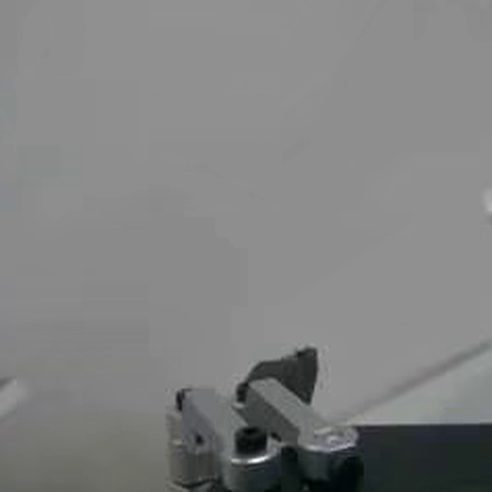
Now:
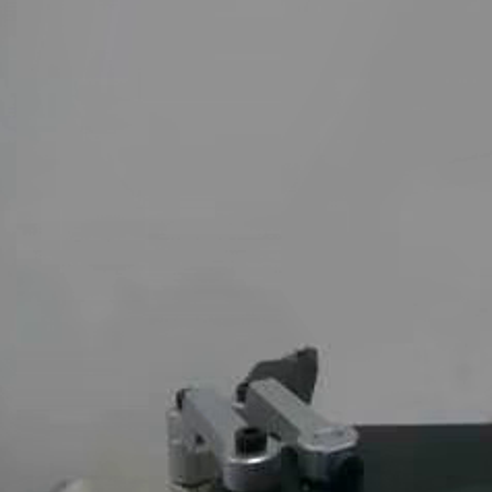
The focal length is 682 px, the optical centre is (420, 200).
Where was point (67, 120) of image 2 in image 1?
[43, 26]
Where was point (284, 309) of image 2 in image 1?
[237, 240]
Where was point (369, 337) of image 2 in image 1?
[316, 278]
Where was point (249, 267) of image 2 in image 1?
[208, 195]
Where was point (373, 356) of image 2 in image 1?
[318, 297]
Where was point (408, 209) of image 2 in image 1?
[370, 160]
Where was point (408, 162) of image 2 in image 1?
[376, 114]
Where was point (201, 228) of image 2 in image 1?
[165, 151]
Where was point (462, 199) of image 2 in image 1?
[423, 157]
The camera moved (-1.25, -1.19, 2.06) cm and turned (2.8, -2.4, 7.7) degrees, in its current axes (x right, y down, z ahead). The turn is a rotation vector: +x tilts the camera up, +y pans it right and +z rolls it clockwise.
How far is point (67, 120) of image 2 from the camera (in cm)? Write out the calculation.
Match in image 1: (43, 26)
Lens distortion: small
With the camera's turn undone = (43, 26) rotated by (-2.8, 2.4, -7.7) degrees = (66, 113)
Parallax in y = 113 - 120 = -7 px, too small to triangulate
Depth ~ 68.3 cm
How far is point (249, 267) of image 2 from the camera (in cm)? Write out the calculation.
Match in image 1: (208, 195)
Lens distortion: small
With the camera's turn undone = (208, 195) rotated by (-2.8, 2.4, -7.7) degrees = (242, 254)
Parallax in y = 254 - 267 = -13 px
Pixels from centre = 254 - 200 = 54 px
Depth = (focal length * move down - pixels from centre * move ahead) / parallax = (682 * (-1.19) - 54 * 2.06) / (-13) = (-811.58 - 111.24) / (-13) = -922.82 / (-13) = 71.0 cm
